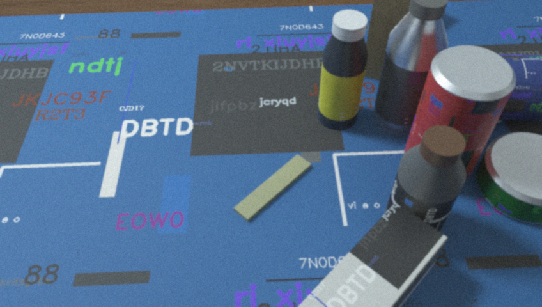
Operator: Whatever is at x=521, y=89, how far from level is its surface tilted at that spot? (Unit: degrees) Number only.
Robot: 50
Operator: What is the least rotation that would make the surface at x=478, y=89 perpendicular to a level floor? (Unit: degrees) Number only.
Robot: 88
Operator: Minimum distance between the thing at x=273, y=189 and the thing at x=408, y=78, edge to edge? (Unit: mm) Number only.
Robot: 91
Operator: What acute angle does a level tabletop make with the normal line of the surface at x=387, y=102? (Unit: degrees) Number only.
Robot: 0
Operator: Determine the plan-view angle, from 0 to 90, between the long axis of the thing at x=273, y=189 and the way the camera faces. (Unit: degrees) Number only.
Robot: 45
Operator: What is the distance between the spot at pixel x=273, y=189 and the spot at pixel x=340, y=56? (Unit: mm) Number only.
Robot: 138
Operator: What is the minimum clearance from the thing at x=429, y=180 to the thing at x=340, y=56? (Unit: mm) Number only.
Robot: 98
